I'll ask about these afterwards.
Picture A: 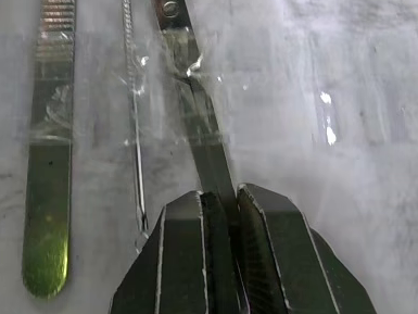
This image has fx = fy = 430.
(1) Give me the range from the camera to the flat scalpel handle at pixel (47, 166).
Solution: 11.0 cm
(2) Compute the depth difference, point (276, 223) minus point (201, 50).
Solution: -4.4 cm
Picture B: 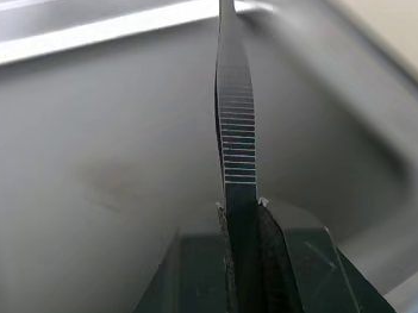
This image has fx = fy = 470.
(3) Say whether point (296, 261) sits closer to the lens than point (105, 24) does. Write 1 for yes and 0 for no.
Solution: 1
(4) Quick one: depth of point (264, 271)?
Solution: 8.3 cm
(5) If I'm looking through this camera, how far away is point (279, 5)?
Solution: 28.2 cm
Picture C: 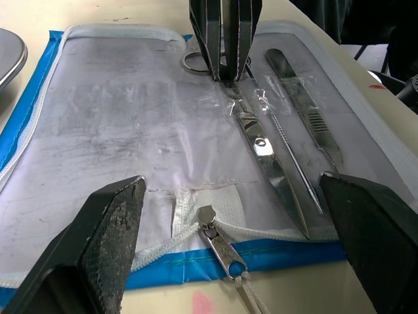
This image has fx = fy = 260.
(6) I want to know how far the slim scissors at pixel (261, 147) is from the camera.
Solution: 11.5 cm
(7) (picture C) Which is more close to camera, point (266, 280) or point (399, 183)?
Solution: point (266, 280)
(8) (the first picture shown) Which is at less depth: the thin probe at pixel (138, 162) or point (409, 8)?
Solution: the thin probe at pixel (138, 162)
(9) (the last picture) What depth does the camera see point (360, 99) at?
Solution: 13.9 cm
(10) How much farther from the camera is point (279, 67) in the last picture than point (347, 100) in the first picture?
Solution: 3.2 cm
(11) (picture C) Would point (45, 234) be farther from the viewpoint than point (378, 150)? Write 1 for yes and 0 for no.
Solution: 0
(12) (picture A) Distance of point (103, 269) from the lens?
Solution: 10.7 cm
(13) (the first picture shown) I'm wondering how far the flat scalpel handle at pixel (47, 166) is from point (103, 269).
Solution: 3.1 cm
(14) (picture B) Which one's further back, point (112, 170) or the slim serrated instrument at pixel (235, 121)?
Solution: point (112, 170)
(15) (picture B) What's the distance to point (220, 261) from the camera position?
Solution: 7.0 cm
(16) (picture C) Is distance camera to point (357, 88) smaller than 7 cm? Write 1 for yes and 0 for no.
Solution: 0
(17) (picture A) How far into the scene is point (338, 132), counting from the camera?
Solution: 12.2 cm
